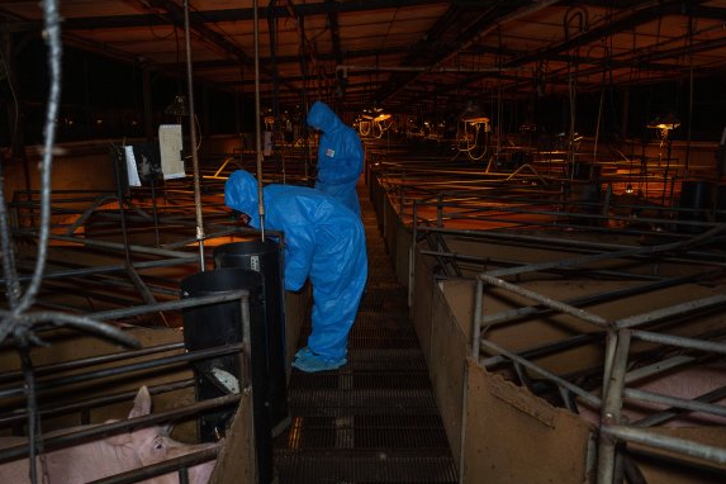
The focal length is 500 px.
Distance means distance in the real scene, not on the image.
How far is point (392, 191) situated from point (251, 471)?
7325 mm

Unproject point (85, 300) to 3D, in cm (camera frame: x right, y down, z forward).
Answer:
(-337, 72, 617)

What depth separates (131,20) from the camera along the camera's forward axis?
23.8 feet

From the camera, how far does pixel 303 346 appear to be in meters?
5.46

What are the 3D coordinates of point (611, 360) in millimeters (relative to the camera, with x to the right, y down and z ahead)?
(1034, 493, 2046)

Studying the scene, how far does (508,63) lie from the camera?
12.1 metres

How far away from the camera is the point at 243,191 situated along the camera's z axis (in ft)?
13.6

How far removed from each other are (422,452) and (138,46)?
383 inches

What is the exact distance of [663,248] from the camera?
3381 millimetres

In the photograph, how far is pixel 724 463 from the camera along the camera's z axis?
68.3 inches

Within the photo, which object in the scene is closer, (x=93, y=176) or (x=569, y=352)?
(x=569, y=352)

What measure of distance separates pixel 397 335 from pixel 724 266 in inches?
137

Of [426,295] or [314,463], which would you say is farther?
[426,295]

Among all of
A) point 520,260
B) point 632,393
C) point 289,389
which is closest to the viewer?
point 632,393

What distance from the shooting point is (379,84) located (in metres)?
21.9

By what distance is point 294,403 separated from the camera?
4.20m

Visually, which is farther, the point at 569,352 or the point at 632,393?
the point at 569,352

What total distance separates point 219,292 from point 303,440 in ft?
5.23

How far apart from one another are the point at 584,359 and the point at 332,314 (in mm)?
2557

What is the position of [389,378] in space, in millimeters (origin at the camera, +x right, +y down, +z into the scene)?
(248, 1256, 4601)

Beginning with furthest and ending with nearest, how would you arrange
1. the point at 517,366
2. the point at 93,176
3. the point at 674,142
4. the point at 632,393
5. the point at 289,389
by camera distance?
the point at 674,142
the point at 93,176
the point at 289,389
the point at 517,366
the point at 632,393

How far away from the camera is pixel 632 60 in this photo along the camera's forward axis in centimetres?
962

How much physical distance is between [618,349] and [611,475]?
529 millimetres
